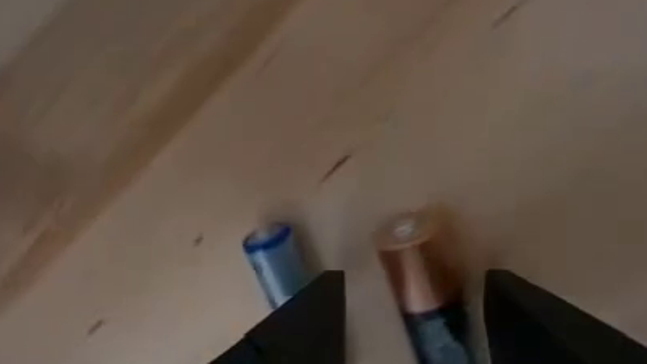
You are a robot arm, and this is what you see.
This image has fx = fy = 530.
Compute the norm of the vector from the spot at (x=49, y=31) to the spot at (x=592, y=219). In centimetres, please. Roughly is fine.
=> Looks like 11 cm.
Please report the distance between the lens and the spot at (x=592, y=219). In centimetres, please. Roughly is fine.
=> About 10 cm.
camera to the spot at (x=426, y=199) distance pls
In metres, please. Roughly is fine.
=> Maybe 0.10 m.
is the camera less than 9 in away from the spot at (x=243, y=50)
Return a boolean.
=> true
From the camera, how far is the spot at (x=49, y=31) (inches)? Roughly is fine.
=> I'd say 4 in.
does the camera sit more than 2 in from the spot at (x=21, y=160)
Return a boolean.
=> true
